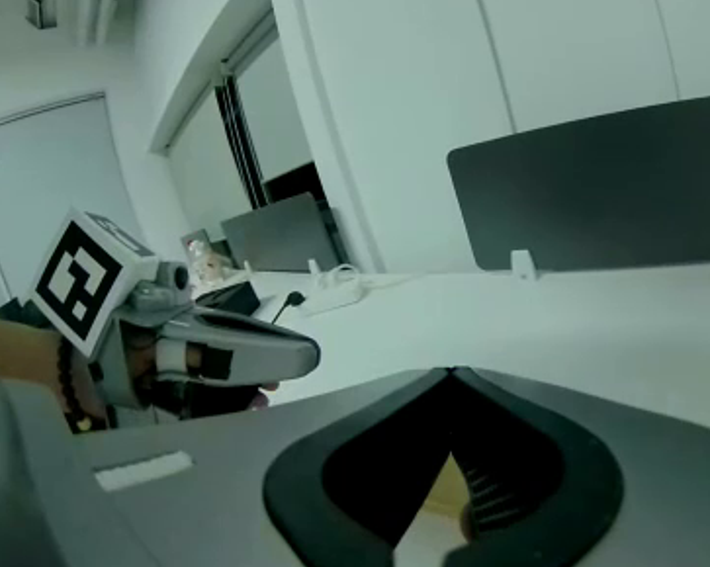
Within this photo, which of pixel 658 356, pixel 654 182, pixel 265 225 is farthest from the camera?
pixel 265 225

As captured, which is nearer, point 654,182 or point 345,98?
point 654,182

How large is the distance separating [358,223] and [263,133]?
2.727 feet

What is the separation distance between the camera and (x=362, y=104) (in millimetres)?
638

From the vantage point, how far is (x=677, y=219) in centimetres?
23.5

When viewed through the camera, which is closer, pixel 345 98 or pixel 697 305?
pixel 697 305

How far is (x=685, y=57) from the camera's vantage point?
0.559ft

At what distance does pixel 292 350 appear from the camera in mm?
207

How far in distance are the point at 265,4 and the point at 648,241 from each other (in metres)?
1.405

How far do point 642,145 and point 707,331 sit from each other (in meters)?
0.248

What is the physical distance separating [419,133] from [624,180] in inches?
16.78

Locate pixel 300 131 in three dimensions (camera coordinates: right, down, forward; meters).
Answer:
(-0.240, -0.578, 1.097)

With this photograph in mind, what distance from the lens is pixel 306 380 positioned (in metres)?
0.487

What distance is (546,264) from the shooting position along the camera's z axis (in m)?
0.418

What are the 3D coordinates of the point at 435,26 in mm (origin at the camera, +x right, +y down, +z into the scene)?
(123, -496, 427)

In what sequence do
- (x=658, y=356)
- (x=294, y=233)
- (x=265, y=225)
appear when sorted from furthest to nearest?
(x=265, y=225), (x=294, y=233), (x=658, y=356)

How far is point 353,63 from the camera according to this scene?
60.0 centimetres

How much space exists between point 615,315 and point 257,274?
47.83 inches

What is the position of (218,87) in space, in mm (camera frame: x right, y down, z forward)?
(-776, -960, 1354)

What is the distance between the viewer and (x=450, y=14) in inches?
15.55

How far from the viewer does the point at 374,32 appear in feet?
1.710

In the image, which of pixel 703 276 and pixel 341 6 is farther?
pixel 341 6

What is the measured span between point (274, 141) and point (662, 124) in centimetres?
134.9
